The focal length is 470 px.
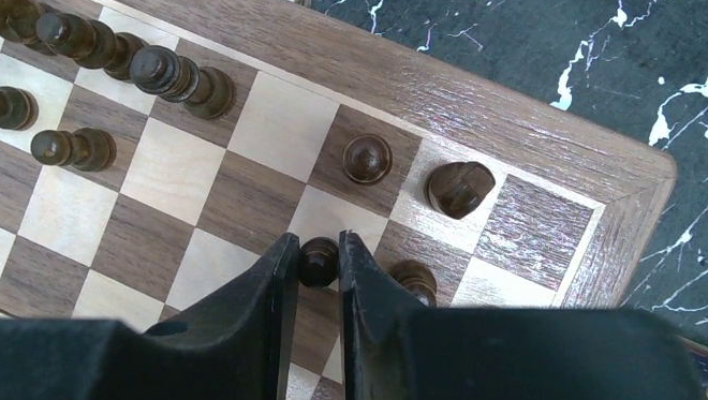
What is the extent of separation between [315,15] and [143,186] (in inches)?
3.36

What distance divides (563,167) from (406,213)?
0.178 ft

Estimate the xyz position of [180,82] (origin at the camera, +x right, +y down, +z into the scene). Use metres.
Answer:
(-0.046, -0.031, 0.120)

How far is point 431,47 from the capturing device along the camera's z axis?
180 mm

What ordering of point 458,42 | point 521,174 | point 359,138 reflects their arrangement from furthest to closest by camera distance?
point 458,42 → point 521,174 → point 359,138

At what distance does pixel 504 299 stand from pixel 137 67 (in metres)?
0.132

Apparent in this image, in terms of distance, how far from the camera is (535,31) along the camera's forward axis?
0.177 m

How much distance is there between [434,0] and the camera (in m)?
0.178

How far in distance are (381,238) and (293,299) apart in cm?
3.6

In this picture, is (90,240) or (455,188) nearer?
(455,188)

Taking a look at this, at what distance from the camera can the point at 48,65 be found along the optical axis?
0.532ft

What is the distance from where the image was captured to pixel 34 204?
0.165 meters

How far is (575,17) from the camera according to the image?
176mm

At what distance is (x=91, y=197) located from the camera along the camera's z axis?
16.4 cm

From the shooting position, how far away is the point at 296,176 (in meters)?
0.160

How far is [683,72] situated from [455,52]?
0.281ft

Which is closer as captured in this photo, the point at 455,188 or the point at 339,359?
the point at 455,188

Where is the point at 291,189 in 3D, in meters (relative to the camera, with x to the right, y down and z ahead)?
(-0.022, -0.004, 0.161)

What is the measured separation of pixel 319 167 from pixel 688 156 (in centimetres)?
14.0

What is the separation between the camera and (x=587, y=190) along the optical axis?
0.156 m

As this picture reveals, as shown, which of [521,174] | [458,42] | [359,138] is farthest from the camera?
[458,42]

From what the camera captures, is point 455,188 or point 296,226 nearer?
point 455,188

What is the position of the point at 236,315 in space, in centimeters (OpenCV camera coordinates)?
(-2.1, 2.0, 8.2)
